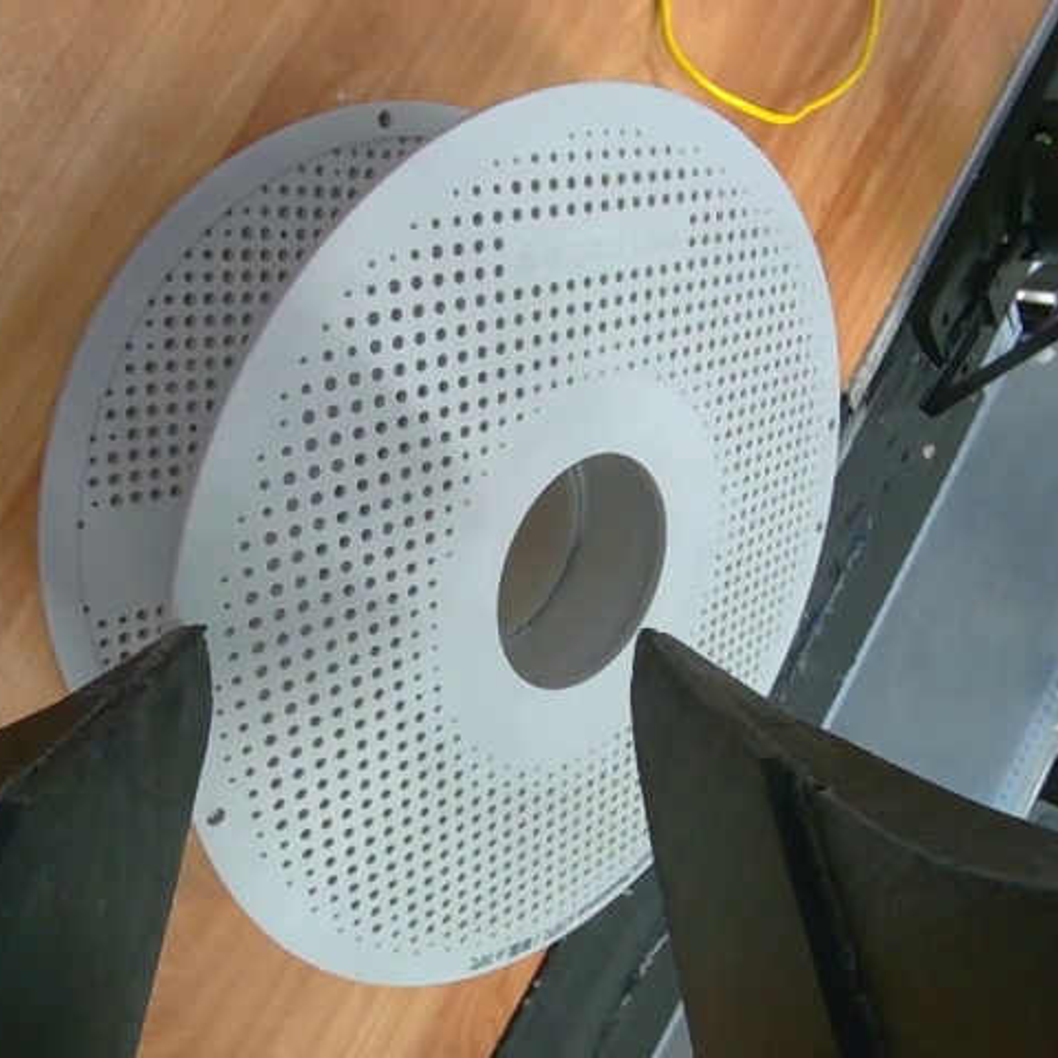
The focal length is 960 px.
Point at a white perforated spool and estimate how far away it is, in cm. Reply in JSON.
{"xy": [554, 309], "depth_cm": 18.0}
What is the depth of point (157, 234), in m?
0.194
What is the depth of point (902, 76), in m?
0.361
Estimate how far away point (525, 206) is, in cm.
16.7
